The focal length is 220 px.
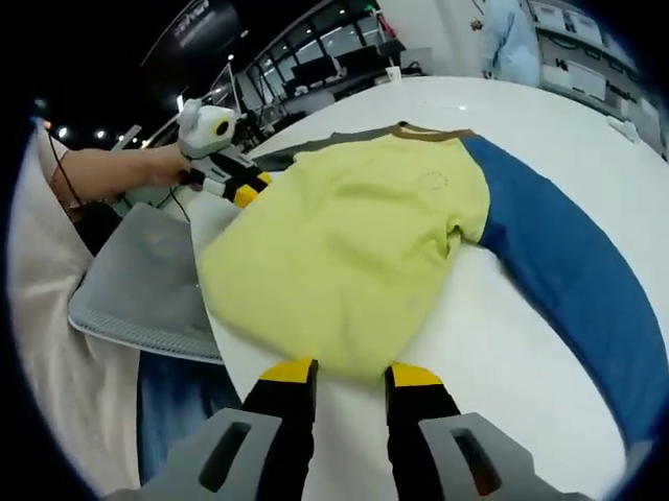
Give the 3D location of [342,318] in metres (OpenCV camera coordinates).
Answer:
(-0.003, 0.036, 0.137)

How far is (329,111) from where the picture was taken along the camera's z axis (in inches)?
25.52

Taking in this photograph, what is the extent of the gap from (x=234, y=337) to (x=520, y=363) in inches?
8.70

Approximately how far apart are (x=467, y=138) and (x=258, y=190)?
0.983 ft

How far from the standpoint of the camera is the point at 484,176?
185 millimetres

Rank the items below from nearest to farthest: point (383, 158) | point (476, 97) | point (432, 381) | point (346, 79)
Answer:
point (432, 381)
point (383, 158)
point (476, 97)
point (346, 79)

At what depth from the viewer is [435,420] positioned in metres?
0.054

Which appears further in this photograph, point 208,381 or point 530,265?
point 208,381

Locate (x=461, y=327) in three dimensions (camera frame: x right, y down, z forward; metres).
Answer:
(0.071, 0.040, 0.120)

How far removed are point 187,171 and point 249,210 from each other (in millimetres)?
139

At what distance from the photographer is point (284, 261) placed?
0.624 ft

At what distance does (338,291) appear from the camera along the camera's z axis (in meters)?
0.154

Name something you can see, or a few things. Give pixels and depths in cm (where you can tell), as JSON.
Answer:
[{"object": "grey sleeve", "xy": [137, 292]}, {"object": "blue sleeve", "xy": [564, 251]}, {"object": "light blue coat", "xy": [512, 37]}, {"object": "brown collar", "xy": [429, 133], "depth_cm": 27.9}]

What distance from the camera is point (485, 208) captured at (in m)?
0.154

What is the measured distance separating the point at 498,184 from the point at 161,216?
60.1 centimetres

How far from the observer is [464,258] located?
0.148 m

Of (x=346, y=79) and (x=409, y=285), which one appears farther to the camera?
(x=346, y=79)

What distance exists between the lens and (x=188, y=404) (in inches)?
5.43
